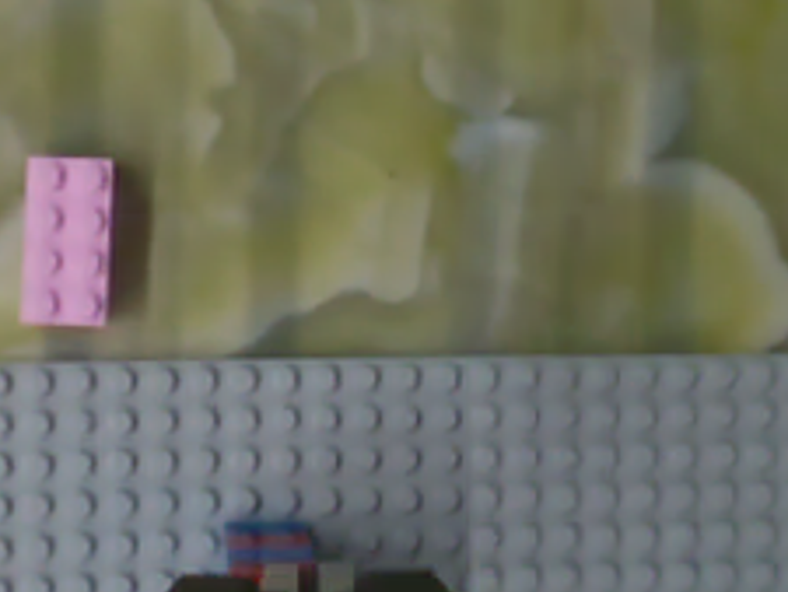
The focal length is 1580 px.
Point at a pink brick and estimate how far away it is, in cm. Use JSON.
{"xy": [71, 183], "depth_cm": 29.8}
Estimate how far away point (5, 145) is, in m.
0.305
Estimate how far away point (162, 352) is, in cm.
30.8
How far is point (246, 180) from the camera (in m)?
0.309
